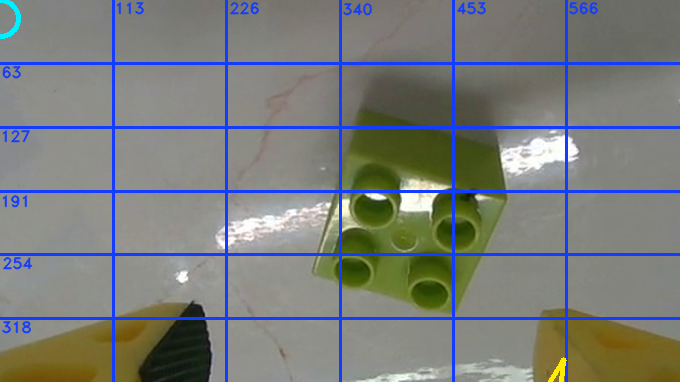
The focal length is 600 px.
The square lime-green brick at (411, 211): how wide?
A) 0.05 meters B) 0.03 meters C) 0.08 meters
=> B)
